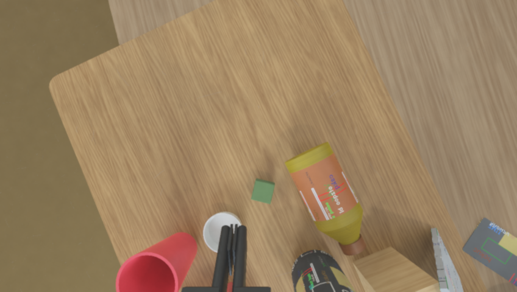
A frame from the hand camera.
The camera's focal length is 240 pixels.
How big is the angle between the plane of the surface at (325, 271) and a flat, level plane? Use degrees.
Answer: Approx. 90°
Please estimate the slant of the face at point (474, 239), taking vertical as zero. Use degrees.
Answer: Approx. 90°
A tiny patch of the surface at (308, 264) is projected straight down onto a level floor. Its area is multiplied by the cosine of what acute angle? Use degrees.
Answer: Approx. 90°
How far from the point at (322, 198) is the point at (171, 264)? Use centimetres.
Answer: Approx. 18 centimeters
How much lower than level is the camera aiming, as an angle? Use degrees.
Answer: Approx. 86°
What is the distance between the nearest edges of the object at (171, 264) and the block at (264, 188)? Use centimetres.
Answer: Approx. 10 centimeters
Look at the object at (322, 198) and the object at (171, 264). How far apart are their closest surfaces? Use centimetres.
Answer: Approx. 16 centimeters
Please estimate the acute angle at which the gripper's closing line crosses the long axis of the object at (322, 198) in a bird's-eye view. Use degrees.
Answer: Approx. 64°
